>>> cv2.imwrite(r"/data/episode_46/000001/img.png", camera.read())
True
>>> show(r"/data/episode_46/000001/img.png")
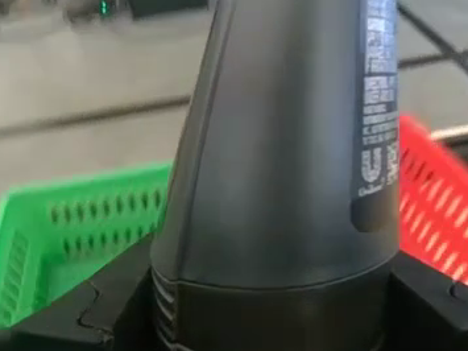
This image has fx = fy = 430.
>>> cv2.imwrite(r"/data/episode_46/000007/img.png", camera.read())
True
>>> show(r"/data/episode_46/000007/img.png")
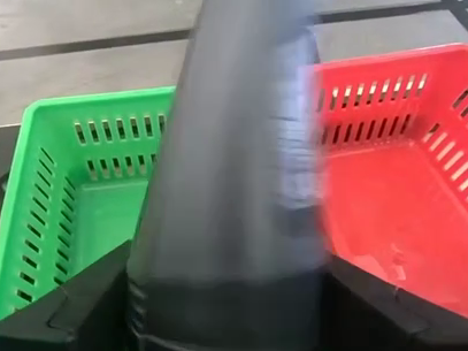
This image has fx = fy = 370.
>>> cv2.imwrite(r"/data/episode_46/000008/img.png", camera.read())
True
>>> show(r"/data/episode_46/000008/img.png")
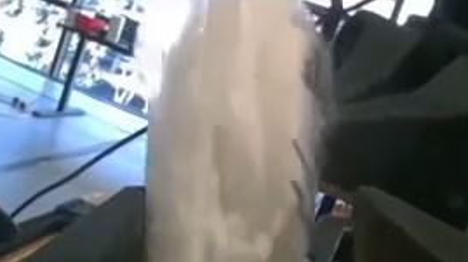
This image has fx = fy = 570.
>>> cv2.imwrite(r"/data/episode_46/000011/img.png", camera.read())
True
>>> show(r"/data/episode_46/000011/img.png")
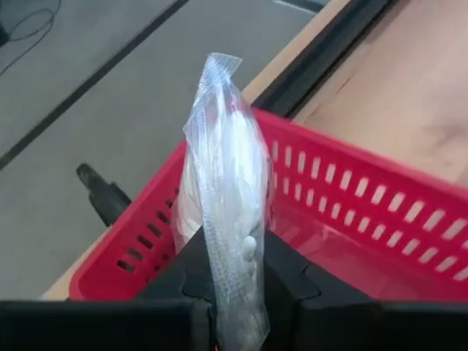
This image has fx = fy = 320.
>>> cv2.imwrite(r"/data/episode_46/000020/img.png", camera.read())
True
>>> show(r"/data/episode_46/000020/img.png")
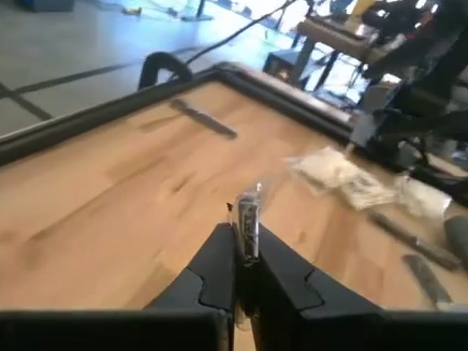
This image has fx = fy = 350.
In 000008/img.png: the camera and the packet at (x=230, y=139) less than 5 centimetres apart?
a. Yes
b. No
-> b.
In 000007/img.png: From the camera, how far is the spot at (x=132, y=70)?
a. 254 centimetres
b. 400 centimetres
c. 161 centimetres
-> c.
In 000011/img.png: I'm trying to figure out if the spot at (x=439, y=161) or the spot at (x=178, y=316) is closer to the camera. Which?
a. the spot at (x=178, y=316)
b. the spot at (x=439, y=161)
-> a.
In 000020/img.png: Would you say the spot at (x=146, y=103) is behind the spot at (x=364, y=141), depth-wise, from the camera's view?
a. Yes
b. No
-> b.
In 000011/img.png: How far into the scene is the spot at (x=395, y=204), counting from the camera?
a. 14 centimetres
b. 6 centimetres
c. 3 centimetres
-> a.
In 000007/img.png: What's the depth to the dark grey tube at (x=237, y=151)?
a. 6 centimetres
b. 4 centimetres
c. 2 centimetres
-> a.
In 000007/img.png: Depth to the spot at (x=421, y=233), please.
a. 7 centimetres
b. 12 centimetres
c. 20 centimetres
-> c.
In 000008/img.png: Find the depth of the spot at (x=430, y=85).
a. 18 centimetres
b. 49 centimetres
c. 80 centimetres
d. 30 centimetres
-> a.
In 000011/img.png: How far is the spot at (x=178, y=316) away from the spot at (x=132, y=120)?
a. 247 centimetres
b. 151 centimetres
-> b.
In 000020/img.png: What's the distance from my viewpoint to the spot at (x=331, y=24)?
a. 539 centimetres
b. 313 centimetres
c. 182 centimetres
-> c.
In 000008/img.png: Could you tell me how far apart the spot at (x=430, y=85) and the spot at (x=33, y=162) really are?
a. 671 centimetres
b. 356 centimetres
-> b.
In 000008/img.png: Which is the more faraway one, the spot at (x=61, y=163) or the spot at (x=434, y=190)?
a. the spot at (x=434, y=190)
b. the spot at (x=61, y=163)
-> b.
